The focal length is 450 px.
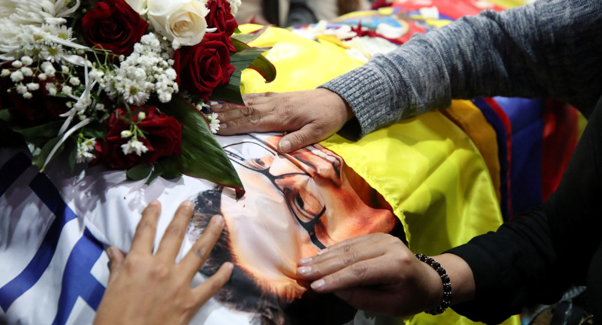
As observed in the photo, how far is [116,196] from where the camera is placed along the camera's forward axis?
2.13ft

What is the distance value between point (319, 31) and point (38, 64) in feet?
2.67

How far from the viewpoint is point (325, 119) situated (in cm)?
86

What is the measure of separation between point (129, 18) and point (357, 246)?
0.47 metres

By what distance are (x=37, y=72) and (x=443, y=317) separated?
0.82m

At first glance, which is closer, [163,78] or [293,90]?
[163,78]

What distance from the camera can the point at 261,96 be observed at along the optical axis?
883 millimetres

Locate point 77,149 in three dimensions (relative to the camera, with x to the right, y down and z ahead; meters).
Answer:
(-0.32, -0.02, 0.65)

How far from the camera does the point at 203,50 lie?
0.70 meters

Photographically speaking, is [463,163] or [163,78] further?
[463,163]

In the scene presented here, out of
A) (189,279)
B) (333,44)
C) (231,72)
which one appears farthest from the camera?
(333,44)

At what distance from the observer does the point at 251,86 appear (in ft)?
3.09

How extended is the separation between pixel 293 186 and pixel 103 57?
35 centimetres

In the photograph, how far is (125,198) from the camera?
0.64 metres

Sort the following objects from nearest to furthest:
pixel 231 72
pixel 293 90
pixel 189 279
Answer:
1. pixel 189 279
2. pixel 231 72
3. pixel 293 90

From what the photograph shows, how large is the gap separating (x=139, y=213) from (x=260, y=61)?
0.41m

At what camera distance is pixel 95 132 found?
651mm

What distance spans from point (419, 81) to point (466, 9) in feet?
2.11

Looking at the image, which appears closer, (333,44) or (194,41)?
(194,41)

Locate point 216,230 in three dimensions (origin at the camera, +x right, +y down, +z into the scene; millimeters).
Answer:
(-117, 94, 624)

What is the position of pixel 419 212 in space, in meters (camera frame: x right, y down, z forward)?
(0.22, 0.09, 0.85)

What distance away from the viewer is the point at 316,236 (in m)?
0.75

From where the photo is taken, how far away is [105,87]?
627 millimetres
